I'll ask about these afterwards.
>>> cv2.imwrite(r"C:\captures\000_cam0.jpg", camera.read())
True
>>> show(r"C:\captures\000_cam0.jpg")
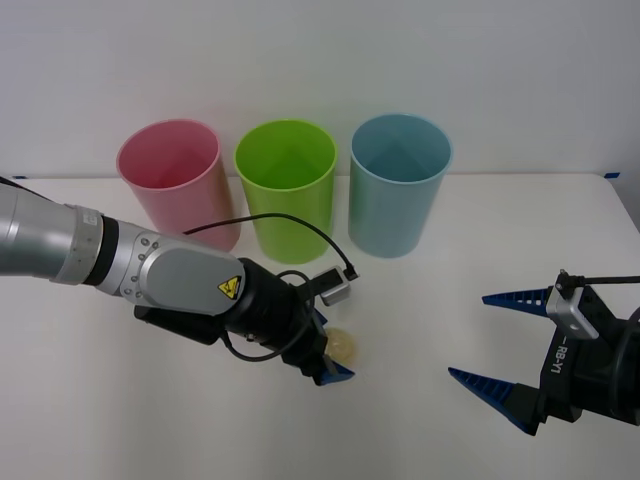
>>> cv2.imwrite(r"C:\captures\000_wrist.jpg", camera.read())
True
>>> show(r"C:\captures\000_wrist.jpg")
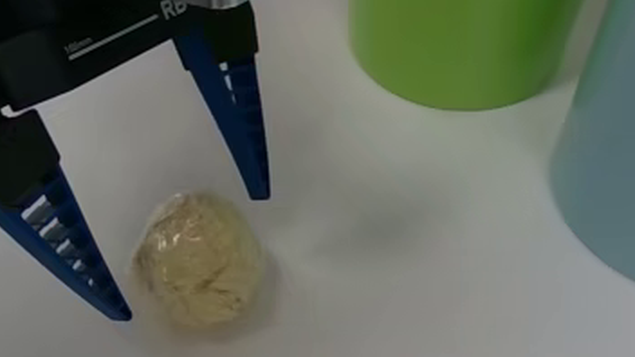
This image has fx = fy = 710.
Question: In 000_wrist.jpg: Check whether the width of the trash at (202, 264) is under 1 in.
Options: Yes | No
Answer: No

